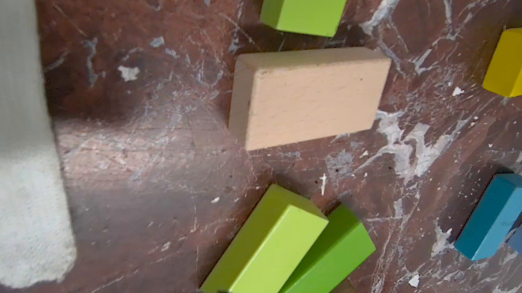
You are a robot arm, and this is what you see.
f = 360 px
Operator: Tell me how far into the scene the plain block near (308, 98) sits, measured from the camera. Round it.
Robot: 13 centimetres.
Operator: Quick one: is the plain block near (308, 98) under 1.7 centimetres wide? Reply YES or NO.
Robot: NO.
